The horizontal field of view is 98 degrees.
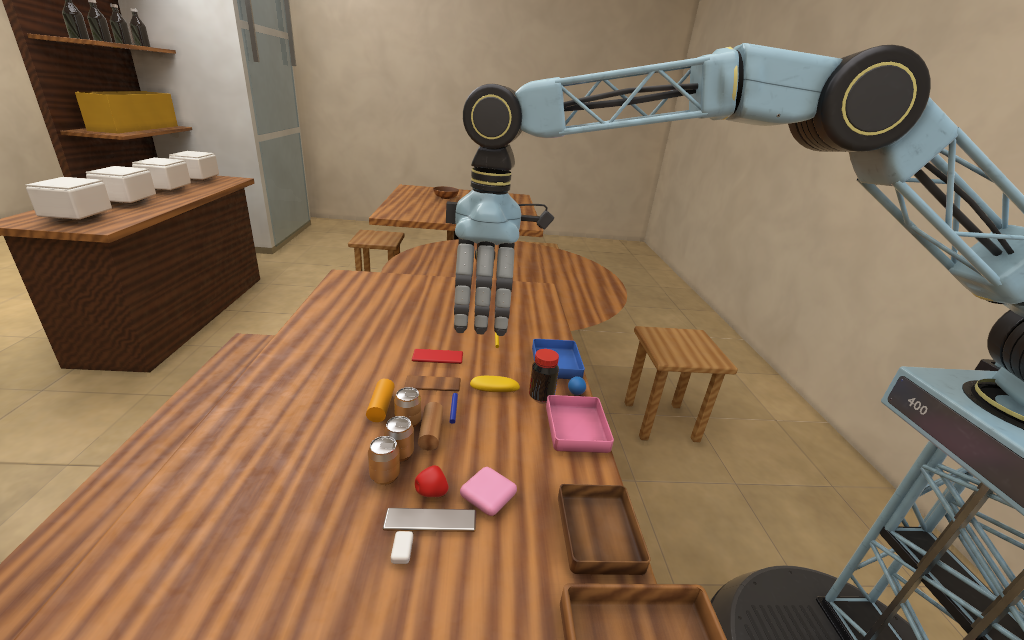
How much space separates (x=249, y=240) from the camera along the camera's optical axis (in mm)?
3191

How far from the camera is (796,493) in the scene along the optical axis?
1939mm

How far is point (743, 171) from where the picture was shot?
3.34 m

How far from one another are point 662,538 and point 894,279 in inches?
63.83

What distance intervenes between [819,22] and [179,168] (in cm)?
382.8

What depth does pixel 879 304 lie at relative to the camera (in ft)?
7.06

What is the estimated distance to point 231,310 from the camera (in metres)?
2.93

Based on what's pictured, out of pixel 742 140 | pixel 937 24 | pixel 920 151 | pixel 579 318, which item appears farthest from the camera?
pixel 742 140

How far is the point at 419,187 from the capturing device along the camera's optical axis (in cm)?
339.5

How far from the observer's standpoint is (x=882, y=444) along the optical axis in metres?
2.10

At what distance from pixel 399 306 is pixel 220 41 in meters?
2.99

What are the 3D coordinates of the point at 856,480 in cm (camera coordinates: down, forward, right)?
(72.8, 204.3, 156.3)

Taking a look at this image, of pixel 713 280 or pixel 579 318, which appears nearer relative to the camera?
pixel 579 318

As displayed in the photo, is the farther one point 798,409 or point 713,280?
point 713,280

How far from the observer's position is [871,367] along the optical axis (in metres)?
2.18

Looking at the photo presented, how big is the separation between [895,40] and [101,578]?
130.99 inches

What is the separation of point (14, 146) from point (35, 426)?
12.966ft

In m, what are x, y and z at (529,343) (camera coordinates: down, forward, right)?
(0.073, 1.396, 0.054)

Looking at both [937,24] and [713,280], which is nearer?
[937,24]

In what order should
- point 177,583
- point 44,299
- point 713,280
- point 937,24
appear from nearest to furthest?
point 177,583 → point 937,24 → point 44,299 → point 713,280

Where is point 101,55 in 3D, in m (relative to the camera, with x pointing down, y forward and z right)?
(-1.749, 2.977, -2.714)

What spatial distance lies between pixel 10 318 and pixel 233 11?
7.789ft

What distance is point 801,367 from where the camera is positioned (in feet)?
8.65
